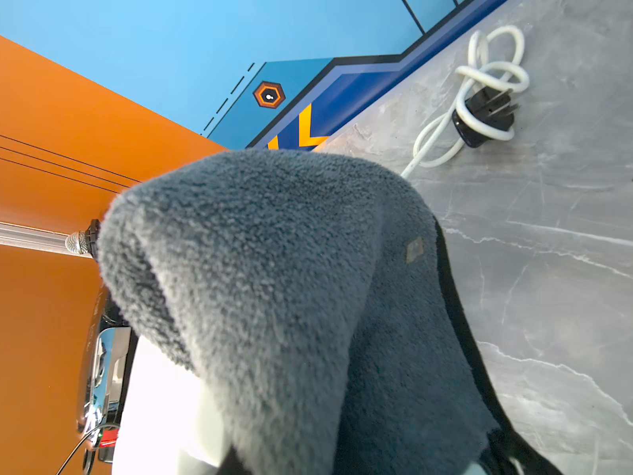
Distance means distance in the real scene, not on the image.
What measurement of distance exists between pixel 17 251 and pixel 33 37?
0.668m

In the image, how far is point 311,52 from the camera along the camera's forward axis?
344 millimetres

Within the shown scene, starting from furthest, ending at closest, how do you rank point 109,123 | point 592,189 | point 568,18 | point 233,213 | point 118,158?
point 118,158 > point 109,123 > point 568,18 > point 592,189 > point 233,213

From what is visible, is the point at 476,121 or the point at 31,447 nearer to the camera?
the point at 476,121

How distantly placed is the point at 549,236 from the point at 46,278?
41.57 inches

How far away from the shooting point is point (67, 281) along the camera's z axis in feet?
2.359

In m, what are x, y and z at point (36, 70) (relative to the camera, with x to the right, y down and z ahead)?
(-0.366, -0.204, 0.311)

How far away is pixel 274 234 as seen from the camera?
0.064 meters

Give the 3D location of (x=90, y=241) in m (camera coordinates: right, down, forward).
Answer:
(-0.521, 0.009, 0.566)

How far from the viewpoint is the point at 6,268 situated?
0.632 metres

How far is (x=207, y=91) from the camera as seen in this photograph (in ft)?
1.213

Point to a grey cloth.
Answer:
[270,288]

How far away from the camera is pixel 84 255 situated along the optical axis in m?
0.694

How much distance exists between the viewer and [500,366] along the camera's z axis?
0.233 m

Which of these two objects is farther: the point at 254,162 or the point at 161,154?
the point at 161,154

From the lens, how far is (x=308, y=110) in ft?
1.390

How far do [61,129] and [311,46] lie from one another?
0.420m

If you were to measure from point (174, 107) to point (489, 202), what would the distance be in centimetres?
42.6
